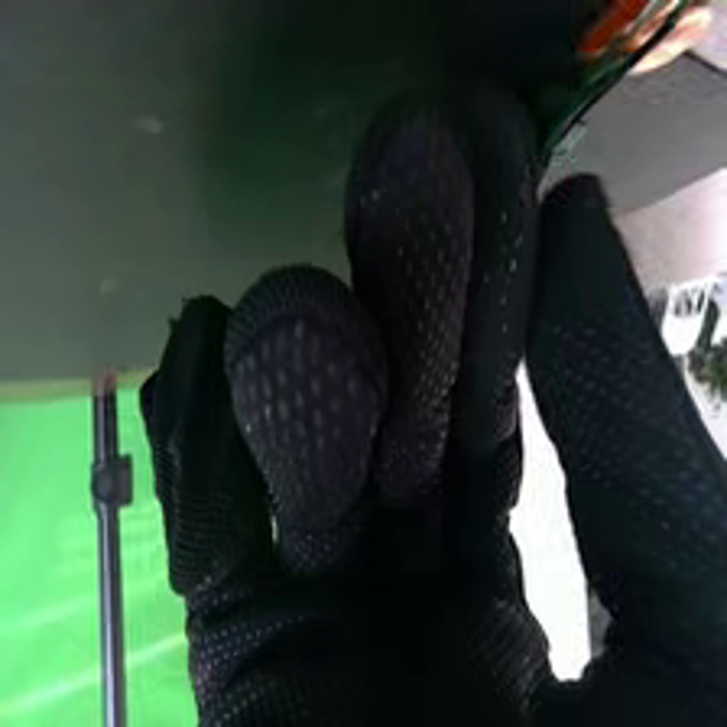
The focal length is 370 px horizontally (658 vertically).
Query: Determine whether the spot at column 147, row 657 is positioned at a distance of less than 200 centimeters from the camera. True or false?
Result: true
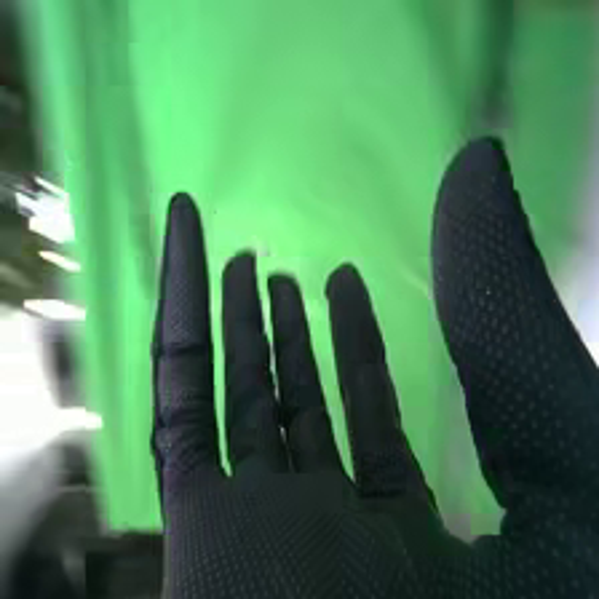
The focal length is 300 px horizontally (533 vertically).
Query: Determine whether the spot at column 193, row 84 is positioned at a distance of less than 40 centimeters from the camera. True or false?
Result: false
